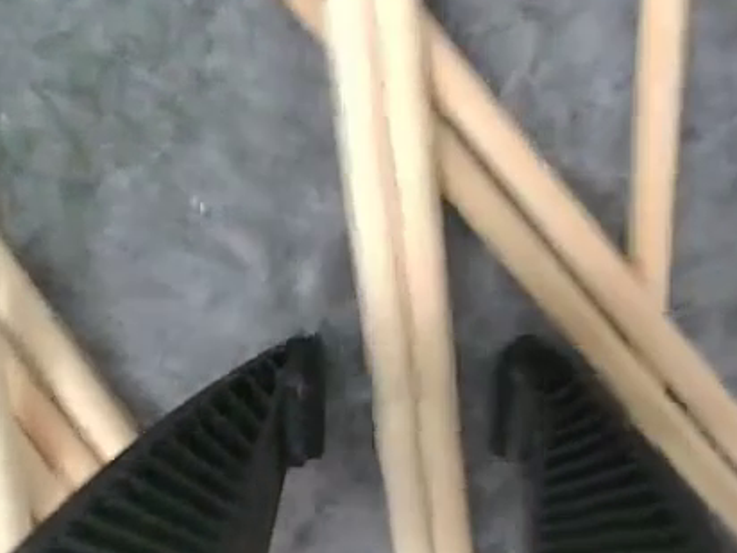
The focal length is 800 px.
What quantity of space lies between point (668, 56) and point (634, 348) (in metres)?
0.042

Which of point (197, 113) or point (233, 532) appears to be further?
point (197, 113)

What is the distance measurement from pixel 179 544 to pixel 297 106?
58 millimetres

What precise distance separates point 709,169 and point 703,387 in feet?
0.107

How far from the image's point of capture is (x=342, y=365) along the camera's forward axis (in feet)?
0.399

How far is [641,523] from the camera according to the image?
0.090 m

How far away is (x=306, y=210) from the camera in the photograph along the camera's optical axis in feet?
0.379

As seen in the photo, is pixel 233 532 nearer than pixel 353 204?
Yes

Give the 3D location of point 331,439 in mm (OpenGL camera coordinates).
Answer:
(-6, -25, -124)

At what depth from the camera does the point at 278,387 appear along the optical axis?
10.9cm

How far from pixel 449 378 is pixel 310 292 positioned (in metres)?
0.024

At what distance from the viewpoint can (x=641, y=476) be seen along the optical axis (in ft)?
0.315

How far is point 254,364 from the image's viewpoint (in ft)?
0.375

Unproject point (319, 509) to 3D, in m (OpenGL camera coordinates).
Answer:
(-0.008, -0.036, -0.127)

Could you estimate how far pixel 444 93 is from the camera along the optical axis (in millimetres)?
109

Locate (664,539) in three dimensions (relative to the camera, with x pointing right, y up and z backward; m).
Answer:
(0.032, -0.028, -0.087)

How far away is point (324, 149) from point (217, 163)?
0.015 metres

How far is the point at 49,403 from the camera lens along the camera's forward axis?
11.9 cm

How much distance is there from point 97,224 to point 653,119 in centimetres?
8.0

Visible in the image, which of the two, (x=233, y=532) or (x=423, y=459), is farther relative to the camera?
(x=423, y=459)

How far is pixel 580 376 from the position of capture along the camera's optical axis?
111 millimetres
